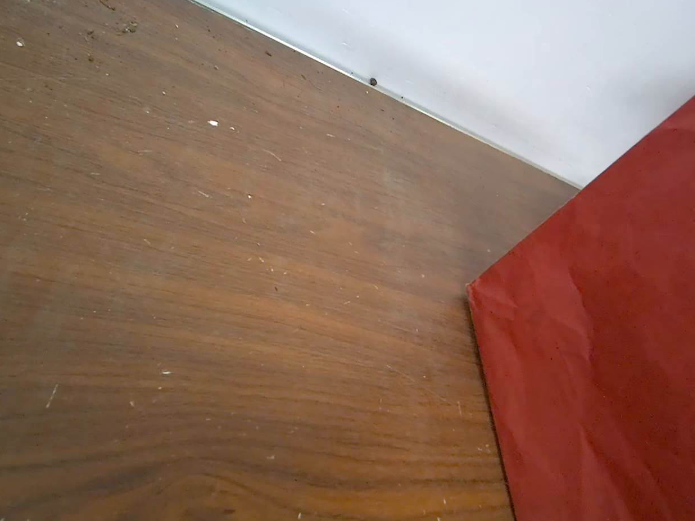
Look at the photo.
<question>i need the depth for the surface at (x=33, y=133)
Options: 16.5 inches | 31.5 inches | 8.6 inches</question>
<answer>8.6 inches</answer>
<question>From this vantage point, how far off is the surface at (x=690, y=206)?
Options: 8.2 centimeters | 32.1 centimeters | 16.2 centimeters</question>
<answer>16.2 centimeters</answer>
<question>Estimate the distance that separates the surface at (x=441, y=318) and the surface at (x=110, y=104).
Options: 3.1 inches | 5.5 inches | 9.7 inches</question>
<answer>9.7 inches</answer>
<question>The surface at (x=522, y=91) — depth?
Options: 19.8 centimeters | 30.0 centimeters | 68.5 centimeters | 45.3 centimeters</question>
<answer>45.3 centimeters</answer>
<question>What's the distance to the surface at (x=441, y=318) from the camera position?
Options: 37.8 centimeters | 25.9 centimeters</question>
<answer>25.9 centimeters</answer>
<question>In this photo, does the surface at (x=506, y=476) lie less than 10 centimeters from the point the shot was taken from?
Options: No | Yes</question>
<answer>No</answer>
